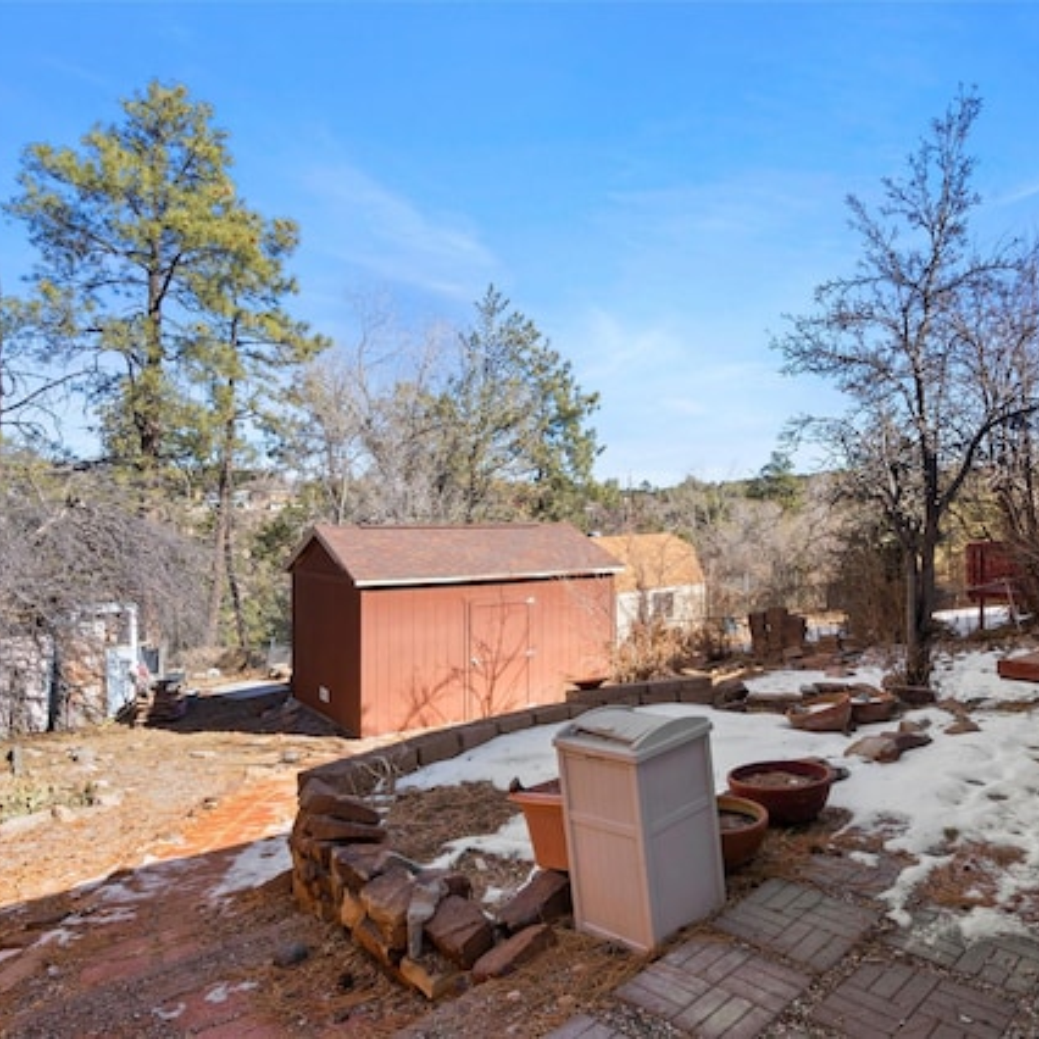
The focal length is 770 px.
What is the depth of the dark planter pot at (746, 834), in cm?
337.5
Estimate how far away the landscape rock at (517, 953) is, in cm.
286.1
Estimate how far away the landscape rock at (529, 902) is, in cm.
312.7
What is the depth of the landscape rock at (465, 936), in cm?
299.2
